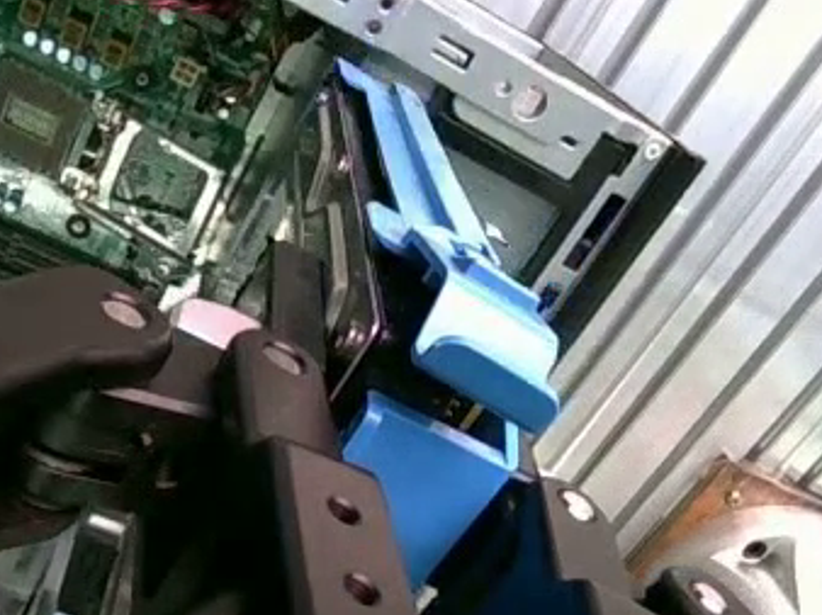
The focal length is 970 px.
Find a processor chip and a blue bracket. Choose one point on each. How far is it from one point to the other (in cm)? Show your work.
Processor chip: at (32, 120), depth ≈ 41.8 cm
Blue bracket: at (485, 339), depth ≈ 13.2 cm
Difference across the image ≈ 18.3 cm
Depth difference = 41.8 - 13.2 = 28.6 cm
Distance = √(difference across the image² + depth difference²) = √(18.3² + 28.6²) = 34.0 cm
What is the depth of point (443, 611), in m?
0.129
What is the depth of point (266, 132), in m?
0.427
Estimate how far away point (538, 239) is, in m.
0.304
